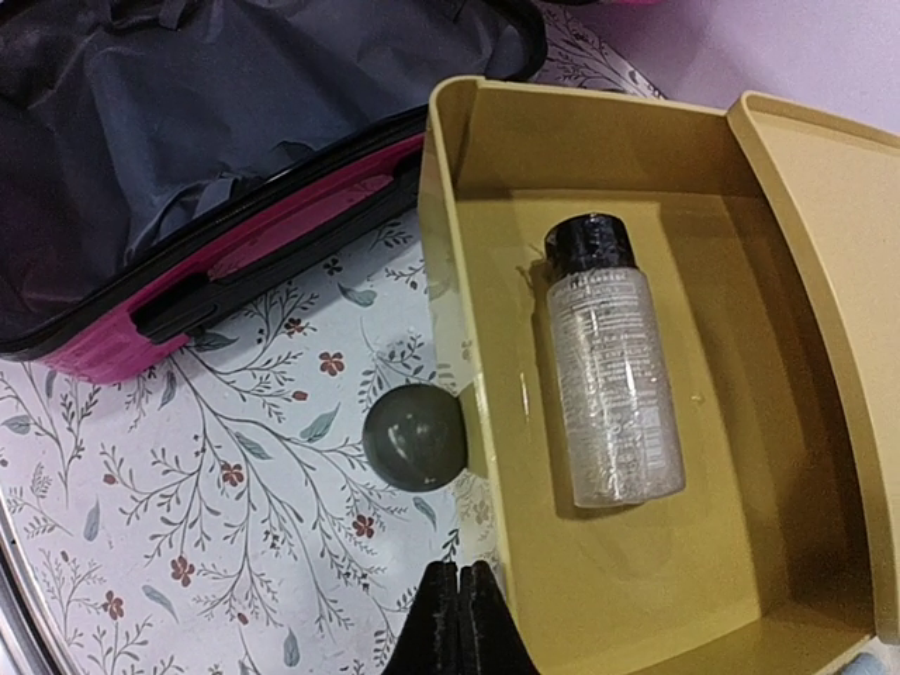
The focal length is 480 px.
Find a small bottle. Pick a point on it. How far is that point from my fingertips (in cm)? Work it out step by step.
Where the fingertips would meet: pixel (458, 579), depth ≈ 9.3 cm
Small bottle: pixel (611, 366), depth ≈ 13.8 cm
Forward = object depth - fingertip depth = 13.8 - 9.3 = 4.5 cm
Right of the fingertips ≈ 4.6 cm
Down from the fingertips ≈ -4.3 cm
Straight-line distance = √(forward² + right² + down²) = √(4.5² + 4.6² + (-4.3)²) = 7.7 cm
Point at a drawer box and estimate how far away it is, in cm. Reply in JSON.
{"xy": [757, 207], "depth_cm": 19.6}
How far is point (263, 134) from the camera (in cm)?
33.0
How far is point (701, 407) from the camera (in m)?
0.168
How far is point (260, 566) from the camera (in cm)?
25.3
